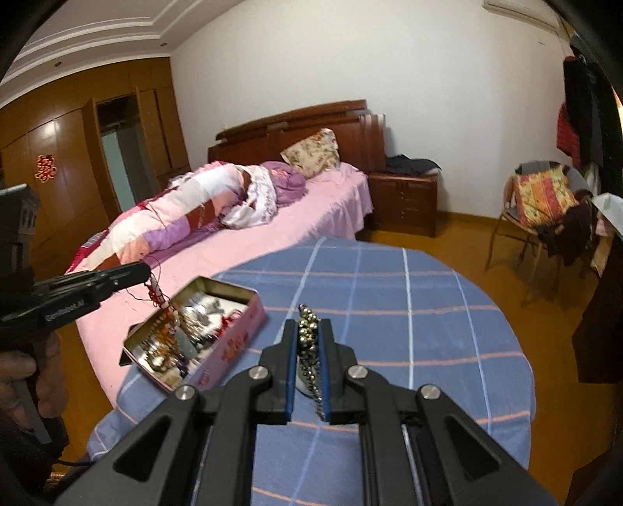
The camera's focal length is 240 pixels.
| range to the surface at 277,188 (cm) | 130.0 |
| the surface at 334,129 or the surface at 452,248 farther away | surface at 334,129 |
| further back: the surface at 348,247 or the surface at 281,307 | surface at 348,247 |
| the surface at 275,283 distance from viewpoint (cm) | 43.9 |
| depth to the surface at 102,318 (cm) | 66.9 |
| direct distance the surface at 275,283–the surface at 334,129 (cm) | 175.7 |
